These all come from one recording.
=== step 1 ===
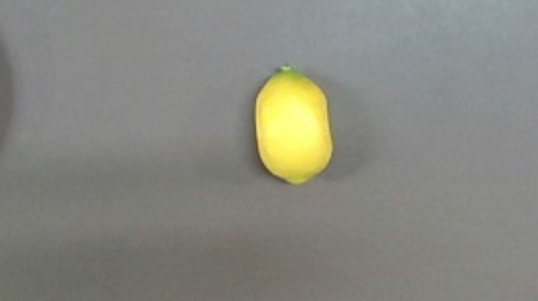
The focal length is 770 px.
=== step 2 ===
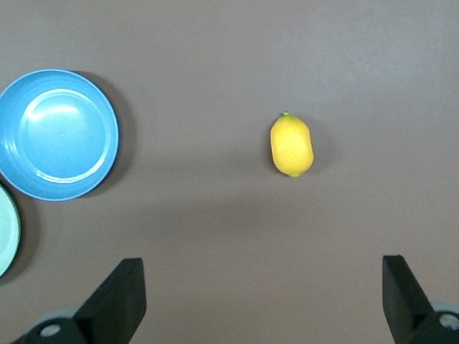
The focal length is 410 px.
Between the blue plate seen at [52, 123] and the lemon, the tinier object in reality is the lemon.
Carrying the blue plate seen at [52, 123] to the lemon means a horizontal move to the right in the frame.
